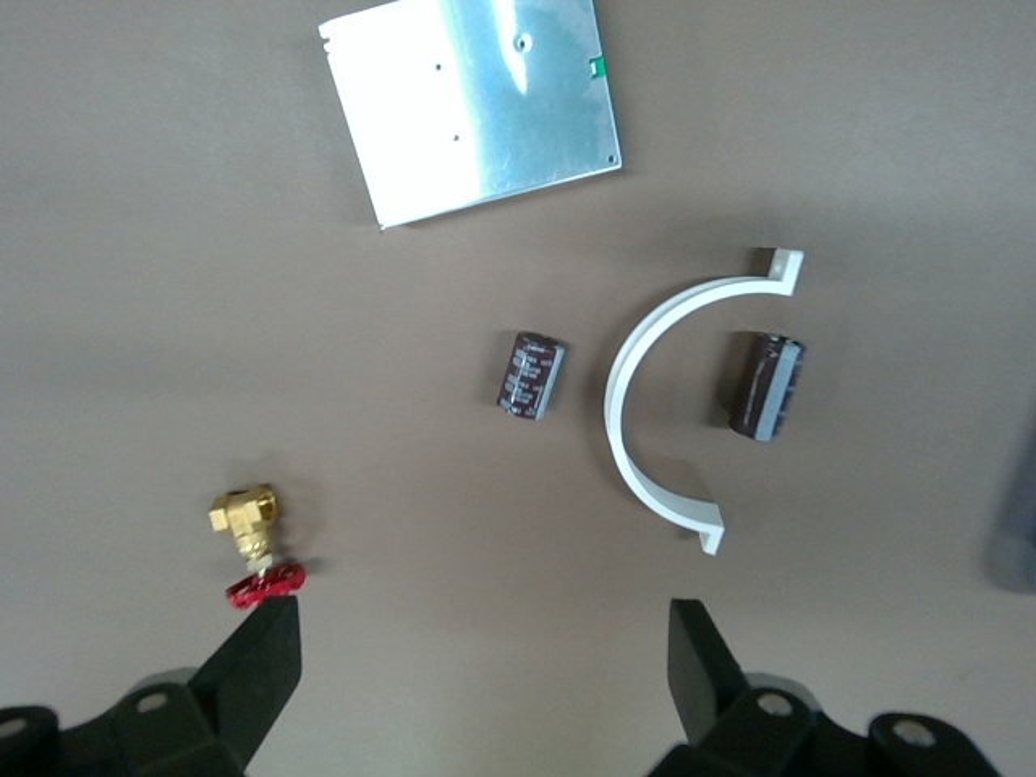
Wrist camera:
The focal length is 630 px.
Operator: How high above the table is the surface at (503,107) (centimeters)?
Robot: 3.8 centimetres
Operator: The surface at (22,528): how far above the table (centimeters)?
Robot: 0.0 centimetres
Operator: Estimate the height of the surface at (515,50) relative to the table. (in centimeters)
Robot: 3.8 centimetres
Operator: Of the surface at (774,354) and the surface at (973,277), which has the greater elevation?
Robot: The surface at (774,354)
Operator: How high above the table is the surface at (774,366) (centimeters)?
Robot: 2.9 centimetres
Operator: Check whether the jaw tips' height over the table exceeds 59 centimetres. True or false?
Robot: False
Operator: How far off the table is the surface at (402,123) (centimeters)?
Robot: 3.9 centimetres
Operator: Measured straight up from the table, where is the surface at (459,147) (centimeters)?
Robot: 3.8 centimetres
